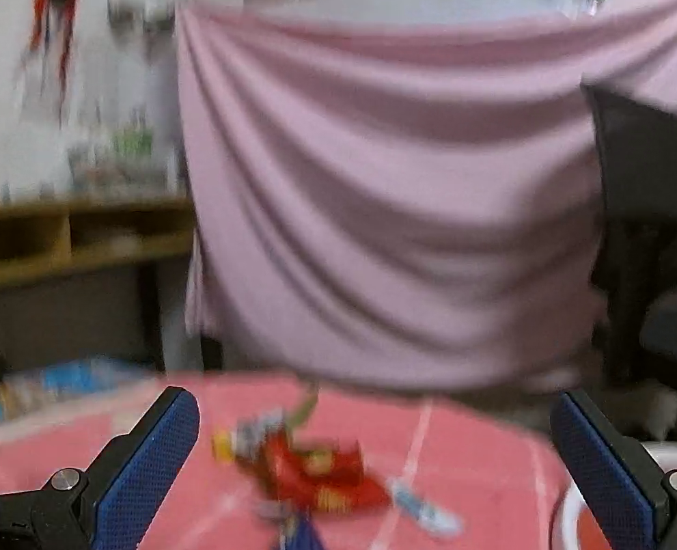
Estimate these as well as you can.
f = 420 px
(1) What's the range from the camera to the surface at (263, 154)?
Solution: 43.5 inches.
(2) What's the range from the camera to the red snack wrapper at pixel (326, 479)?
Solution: 9.8 inches.
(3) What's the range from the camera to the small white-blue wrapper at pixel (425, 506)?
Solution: 10.0 inches.
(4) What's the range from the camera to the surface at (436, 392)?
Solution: 42.4 inches.
